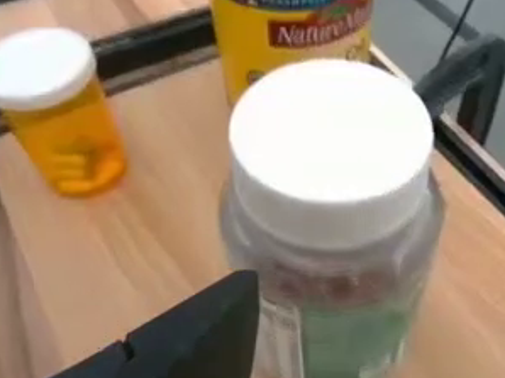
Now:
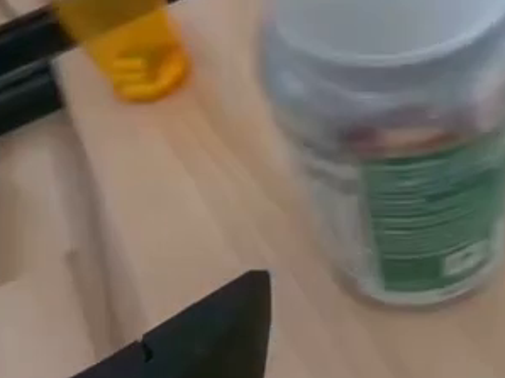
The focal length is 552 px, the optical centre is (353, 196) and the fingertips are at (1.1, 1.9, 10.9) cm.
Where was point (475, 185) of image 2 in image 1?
[387, 323]
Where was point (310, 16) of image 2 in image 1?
[274, 208]
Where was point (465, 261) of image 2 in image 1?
[374, 370]
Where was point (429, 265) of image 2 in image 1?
[347, 376]
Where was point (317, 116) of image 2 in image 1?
[267, 270]
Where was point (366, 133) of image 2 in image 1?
[306, 290]
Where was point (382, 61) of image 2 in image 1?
[324, 245]
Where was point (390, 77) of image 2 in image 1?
[329, 256]
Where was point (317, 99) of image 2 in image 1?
[268, 257]
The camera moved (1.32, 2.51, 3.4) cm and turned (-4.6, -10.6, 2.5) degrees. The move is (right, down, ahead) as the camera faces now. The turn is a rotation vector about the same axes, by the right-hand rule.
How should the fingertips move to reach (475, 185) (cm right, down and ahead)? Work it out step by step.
Same point in image 1: (387, 323)
Lens distortion: small
With the camera's turn undone = (387, 323) rotated by (4.6, 10.6, -2.5) degrees = (495, 276)
Shift in y = 276 - 185 = 91 px
Pixels from centre = 276 - 196 = 80 px
Depth = (focal length * move down - pixels from centre * move ahead) / shift = (552 * 2.51 - 80 * 3.4) / 91 = (1385.52 - 272) / 91 = 1113.52 / 91 = 12.2 cm
Right of the camera = (x - centre x) * depth / focal length = (475 - 353) * 12.2 / 552 = 2.7 cm
Down from the camera = (y - centre y) * depth / focal length = (185 - 196) * 12.2 / 552 = -0.2 cm
Offset = (right, down, depth) - fingertips = (2.7, -0.2, 12.2) - (1.1, 1.9, 10.9) = (1.6, -2.1, 1.3) cm
Between the fingers? no
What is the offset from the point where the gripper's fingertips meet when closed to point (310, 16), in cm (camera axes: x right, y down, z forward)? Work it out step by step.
Same point in image 1: (274, 208)
Lens distortion: small
With the camera's turn undone = (274, 208) rotated by (4.6, 10.6, -2.5) degrees = (376, 165)
Shift in y = 165 - 16 = 149 px
Pixels from centre = 165 - 196 = -31 px
Depth = (focal length * move down - pixels from centre * move ahead) / shift = (552 * 2.51 - (-31) * 3.4) / 149 = (1385.52 - (-105.4)) / 149 = 1490.92 / 149 = 10.0 cm
Right of the camera = (x - centre x) * depth / focal length = (310 - 353) * 10.0 / 552 = -0.8 cm
Down from the camera = (y - centre y) * depth / focal length = (16 - 196) * 10.0 / 552 = -3.3 cm
Offset = (right, down, depth) - fingertips = (-0.8, -3.3, 10.0) - (1.1, 1.9, 10.9) = (-1.9, -5.2, -0.9) cm
Between the fingers? no
